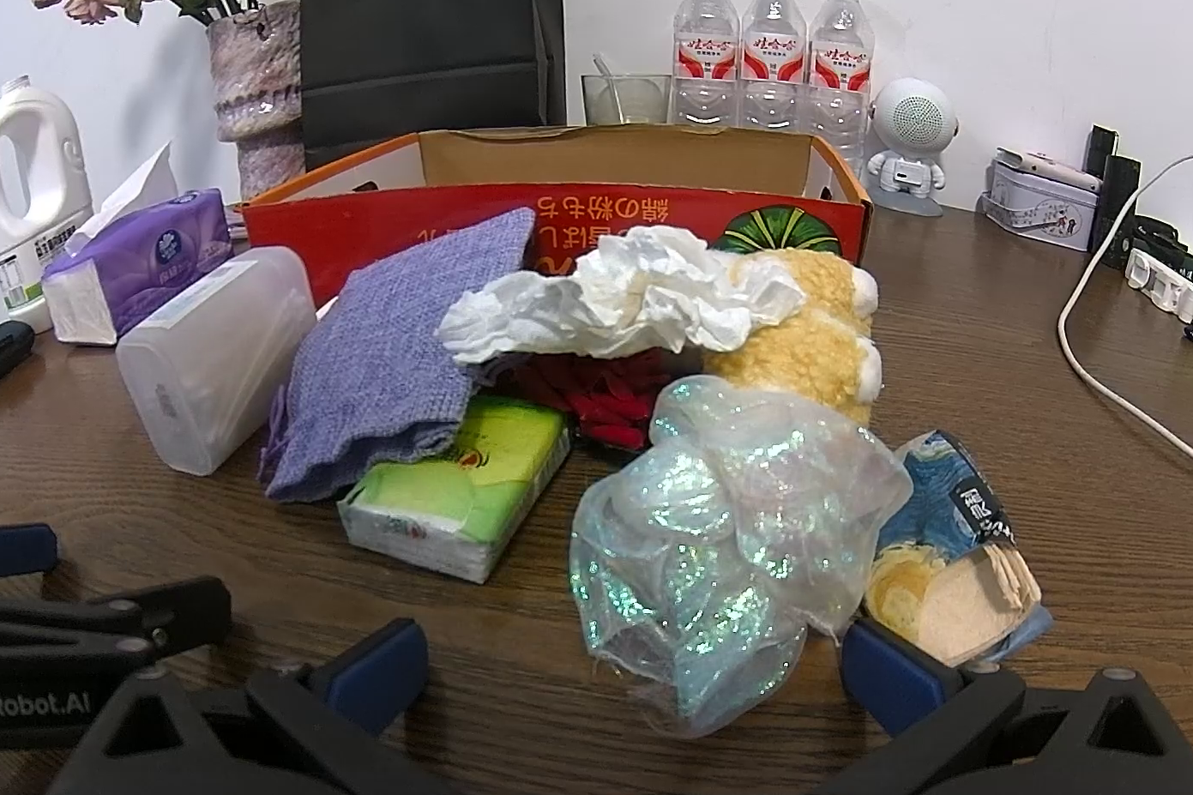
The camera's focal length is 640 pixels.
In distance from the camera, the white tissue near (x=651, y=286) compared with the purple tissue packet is closer.
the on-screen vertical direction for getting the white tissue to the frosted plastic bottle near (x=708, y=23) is up
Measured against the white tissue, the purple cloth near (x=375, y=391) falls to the left in the image.
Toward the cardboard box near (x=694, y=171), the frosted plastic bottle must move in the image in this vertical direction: down.
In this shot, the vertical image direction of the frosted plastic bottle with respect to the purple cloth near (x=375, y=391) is up.
